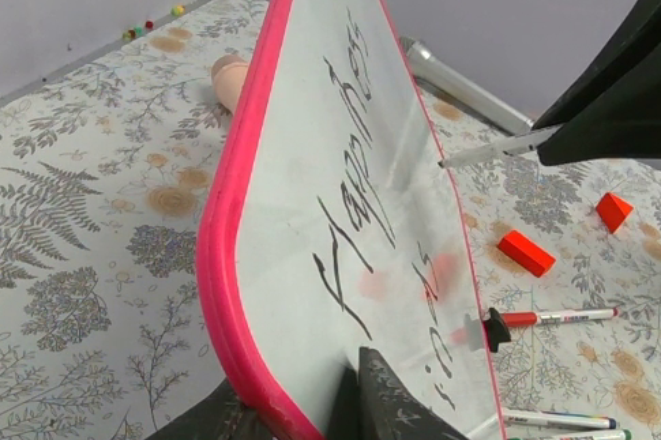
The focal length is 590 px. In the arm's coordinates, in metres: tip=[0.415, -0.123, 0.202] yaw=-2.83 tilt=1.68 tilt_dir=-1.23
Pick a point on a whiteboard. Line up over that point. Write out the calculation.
Whiteboard: pixel (337, 273)
Going straight down, the gripper lands at: (313, 363)
Offset right in the image ≈ 0.004 m
Offset up in the image ≈ 0.024 m
Image right, in the arm's axes = (cos(yaw), sin(yaw)) = (cos(-2.83), sin(-2.83)) = (-0.952, -0.307)
Image up, in the arm's axes = (-sin(yaw), cos(yaw)) = (0.307, -0.952)
Move = offset right * image right + offset up * image up = 0.004 * (-0.952, -0.307) + 0.024 * (0.307, -0.952) = (0.004, -0.024) m
Target = tip + move = (0.415, -0.123) + (0.004, -0.024) = (0.419, -0.147) m
Length of the move = sqrt(0.004^2 + (-0.024)^2) = 0.024 m
Already lined up (within 0.02 m)? 0.024 >= 0.02, so no
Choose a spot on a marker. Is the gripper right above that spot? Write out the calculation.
Marker: pixel (597, 439)
Going straight down, the gripper lands at: (313, 363)
Offset right in the image ≈ 0.254 m
Offset up in the image ≈ 0.134 m (measured in the arm's xy plane; from this camera angle, the point appears below the landing spot)
Image right, in the arm's axes = (cos(yaw), sin(yaw)) = (cos(-2.83), sin(-2.83)) = (-0.952, -0.307)
Image up, in the arm's axes = (-sin(yaw), cos(yaw)) = (0.307, -0.952)
Move = offset right * image right + offset up * image up = 0.254 * (-0.952, -0.307) + 0.134 * (0.307, -0.952) = (-0.201, -0.206) m
Target = tip + move = (0.415, -0.123) + (-0.201, -0.206) = (0.214, -0.329) m
Length of the move = sqrt((-0.201)^2 + (-0.206)^2) = 0.288 m
Lined up (within 0.02 m)? 0.288 >= 0.02, so no
